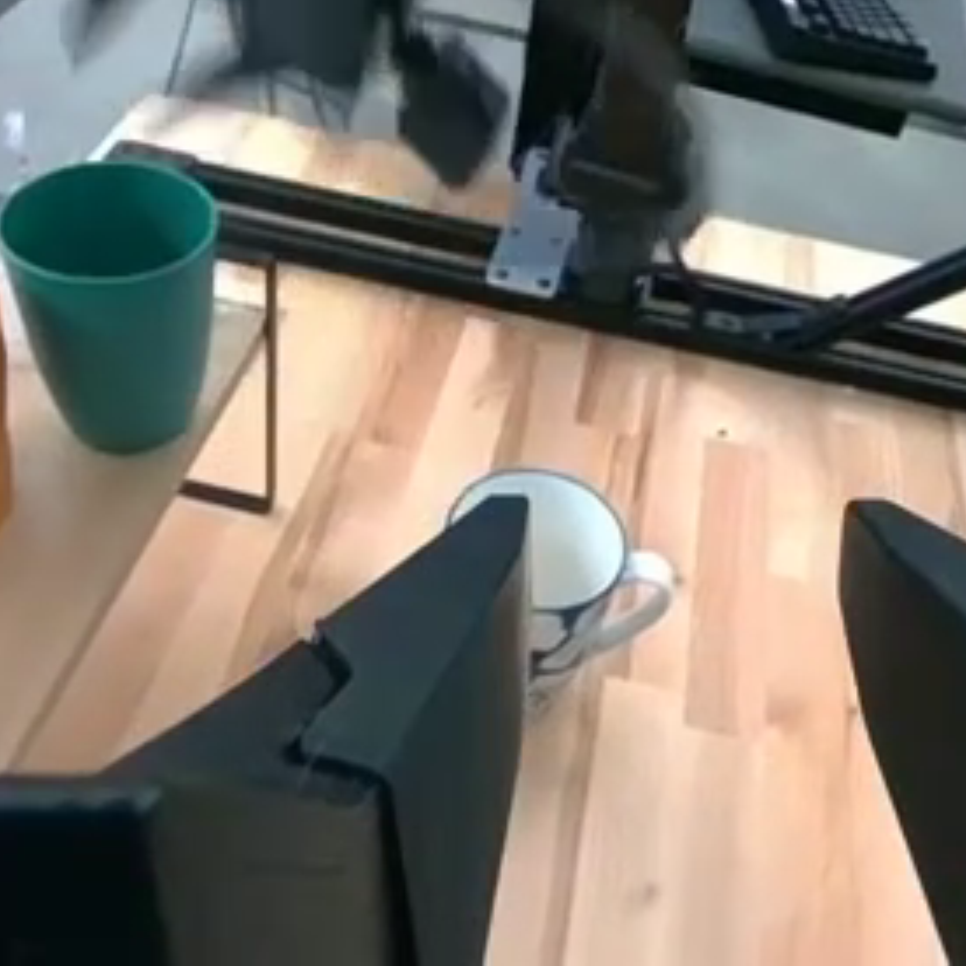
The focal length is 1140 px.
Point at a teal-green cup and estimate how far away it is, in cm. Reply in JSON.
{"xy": [106, 229], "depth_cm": 46.7}
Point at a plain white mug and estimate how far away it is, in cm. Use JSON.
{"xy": [582, 551], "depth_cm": 53.2}
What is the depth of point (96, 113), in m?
2.385
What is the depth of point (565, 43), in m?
1.078
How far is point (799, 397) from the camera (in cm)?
81.0
